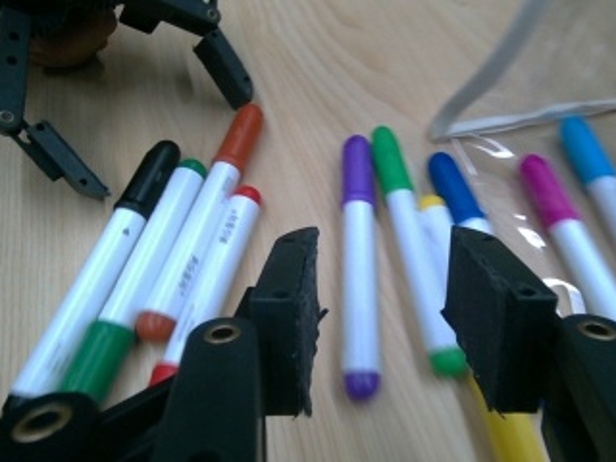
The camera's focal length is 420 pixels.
Prompt: In 'from the camera, the purple marker seen at [360, 333] is on the ___ of the orange marker seen at [160, 314]', which option is incorrect, left or right?
Response: left

Prompt: To correct an aim that landed on the orange marker seen at [160, 314] when the green marker seen at [445, 355] was the target, which way in the image should it move, left or right?
Response: right

Prompt: Should a rope on the green marker seen at [445, 355] be pulled rightwards to centre it in the frame?
Response: no

